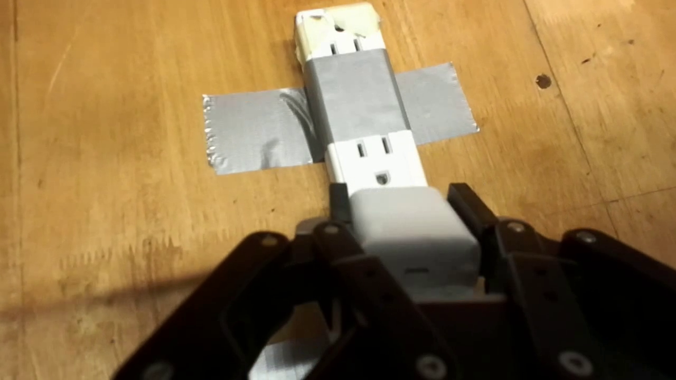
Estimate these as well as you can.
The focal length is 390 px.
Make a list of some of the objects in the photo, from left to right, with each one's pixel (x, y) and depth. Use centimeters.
- silver duct tape: [250, 131]; 21.8 cm
- silver duct tape: [350, 96]; 19.8 cm
- white power strip: [391, 160]; 19.1 cm

